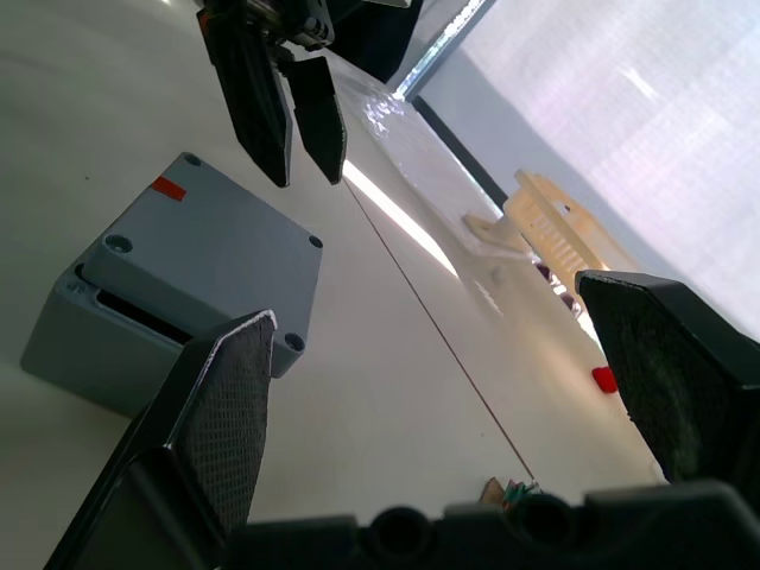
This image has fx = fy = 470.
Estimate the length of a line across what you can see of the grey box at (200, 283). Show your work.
Physical size ~ 9.0 cm
Edges: (116, 410), (258, 198)
Size in pixels = sqrt((258 - 116)**2 + (410 - 198)**2) = 255 px
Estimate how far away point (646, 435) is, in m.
0.077
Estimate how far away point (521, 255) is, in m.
0.562
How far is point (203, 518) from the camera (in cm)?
6.4
